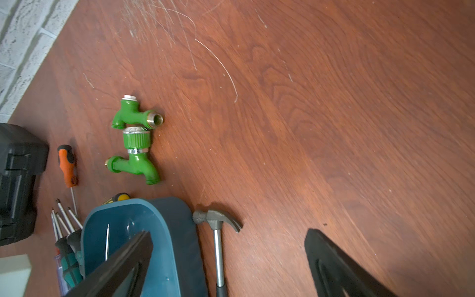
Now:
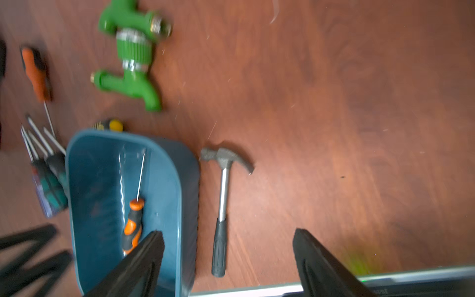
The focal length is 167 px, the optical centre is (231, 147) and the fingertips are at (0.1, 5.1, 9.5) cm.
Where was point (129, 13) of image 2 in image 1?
[133, 113]
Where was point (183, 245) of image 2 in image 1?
out of view
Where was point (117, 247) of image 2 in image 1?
out of view
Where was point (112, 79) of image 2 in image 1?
[120, 162]
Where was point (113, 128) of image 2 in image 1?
[120, 200]
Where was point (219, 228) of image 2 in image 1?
[220, 294]
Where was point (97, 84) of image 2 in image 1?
[109, 168]
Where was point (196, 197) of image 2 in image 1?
[198, 258]
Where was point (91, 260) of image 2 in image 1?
out of view
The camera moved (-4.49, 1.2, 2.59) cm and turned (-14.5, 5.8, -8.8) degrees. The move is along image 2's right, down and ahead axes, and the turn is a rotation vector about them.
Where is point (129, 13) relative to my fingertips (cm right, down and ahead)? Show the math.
In image 1: (133, 113)
Lens distortion: small, but non-square pixels can throw off triangulation
Depth by eye ≈ 19.5 cm
Right of the camera ≈ -12.0 cm
Down from the camera ≈ -14.7 cm
Offset = (right, down, depth) - fingertips = (-12.0, -14.7, 19.5) - (0.1, 5.1, 9.5) = (-12.1, -19.8, 10.0) cm
Would the fingertips close on that exact spot? no
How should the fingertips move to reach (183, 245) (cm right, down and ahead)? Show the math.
In image 1: out of view, so can't triangulate
Depth by eye ≈ 17.5 cm
Right of the camera ≈ -5.1 cm
Down from the camera ≈ 9.7 cm
Offset = (right, down, depth) - fingertips = (-5.1, 9.7, 17.5) - (0.1, 5.1, 9.5) = (-5.2, 4.6, 8.0) cm
Would the fingertips close on that exact spot? no
